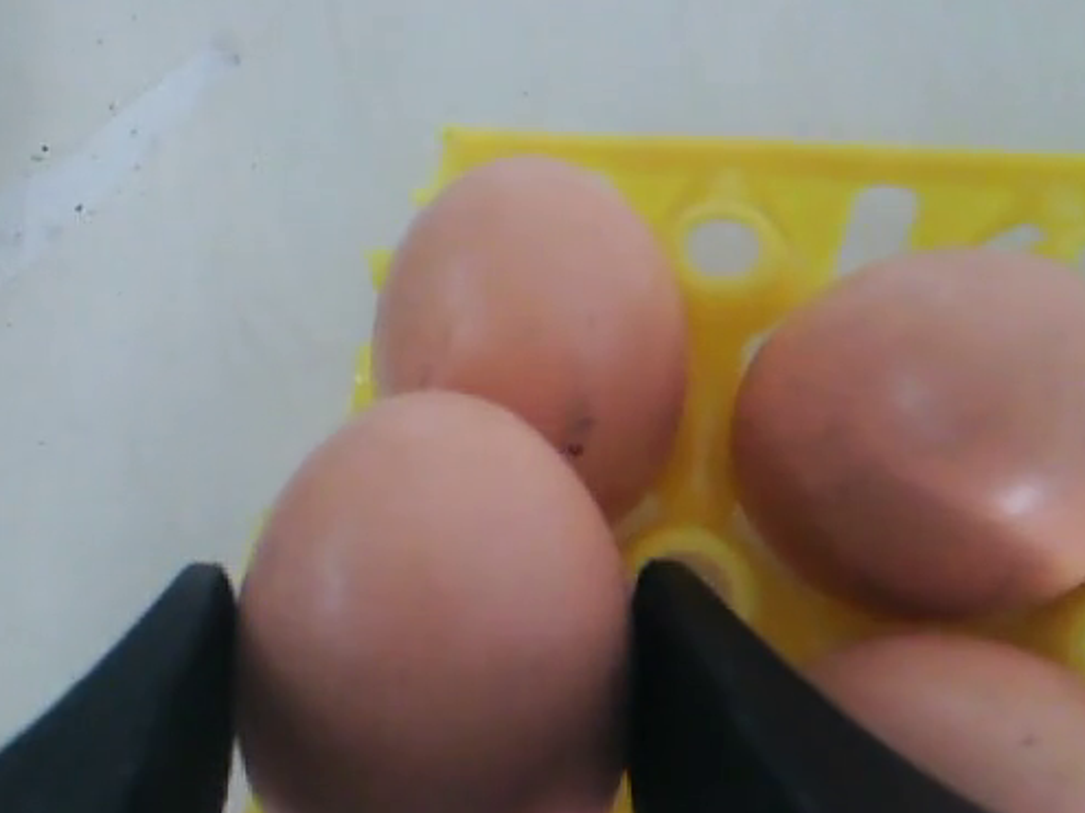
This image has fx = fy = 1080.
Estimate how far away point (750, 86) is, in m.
0.213
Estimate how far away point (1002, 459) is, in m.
0.106
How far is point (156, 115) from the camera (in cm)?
24.0
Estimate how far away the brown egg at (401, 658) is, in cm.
10.3
